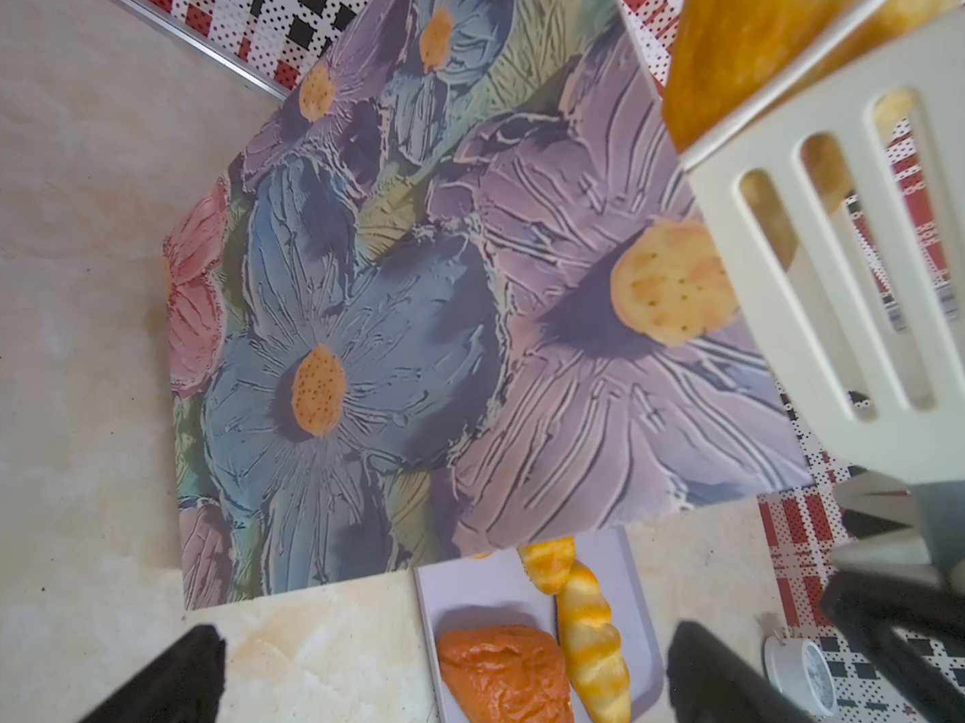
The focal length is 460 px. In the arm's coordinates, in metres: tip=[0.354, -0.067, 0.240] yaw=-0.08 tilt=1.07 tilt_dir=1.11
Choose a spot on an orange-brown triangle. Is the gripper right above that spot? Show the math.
Orange-brown triangle: pixel (511, 698)
Spot straight below the gripper: (212, 654)
Error right in the picture ~ 0.188 m
Error up in the picture ~ -0.027 m
Picture right, in the arm's axes = (cos(yaw), sin(yaw)) = (cos(-0.08), sin(-0.08)) = (0.997, -0.080)
Picture up, in the arm's axes = (-sin(yaw), cos(yaw)) = (0.080, 0.997)
Move = error right * picture right + error up * picture up = 0.188 * (0.997, -0.080) + (-0.027) * (0.080, 0.997) = (0.185, -0.042) m
New position = tip + move = (0.354, -0.067) + (0.185, -0.042) = (0.539, -0.109) m
Length of the move = sqrt(0.185**2 + (-0.042)**2) = 0.190 m
Lined up (within 0.02 m)? 0.190 >= 0.02, so no
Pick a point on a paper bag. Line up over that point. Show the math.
Paper bag: pixel (419, 341)
Spot straight below the gripper: (212, 654)
Error right in the picture ~ 0.002 m
Error up in the picture ~ 0.080 m
Picture right, in the arm's axes = (cos(yaw), sin(yaw)) = (cos(-0.08), sin(-0.08)) = (0.997, -0.080)
Picture up, in the arm's axes = (-sin(yaw), cos(yaw)) = (0.080, 0.997)
Move = error right * picture right + error up * picture up = 0.002 * (0.997, -0.080) + 0.080 * (0.080, 0.997) = (0.008, 0.080) m
New position = tip + move = (0.354, -0.067) + (0.008, 0.080) = (0.362, 0.013) m
Length of the move = sqrt(0.008**2 + 0.080**2) = 0.080 m
Lined up before the move (within 0.02 m)? 0.080 >= 0.02, so no
